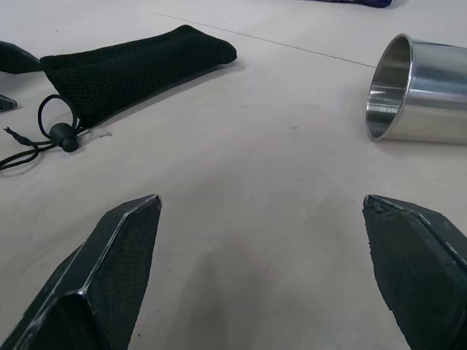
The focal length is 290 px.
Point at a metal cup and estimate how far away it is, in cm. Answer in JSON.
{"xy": [417, 98], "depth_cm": 15.5}
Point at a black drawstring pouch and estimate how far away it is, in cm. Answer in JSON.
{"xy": [101, 82], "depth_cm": 20.5}
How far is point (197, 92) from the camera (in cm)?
23.6
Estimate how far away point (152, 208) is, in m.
0.09
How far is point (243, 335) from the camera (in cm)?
10.1
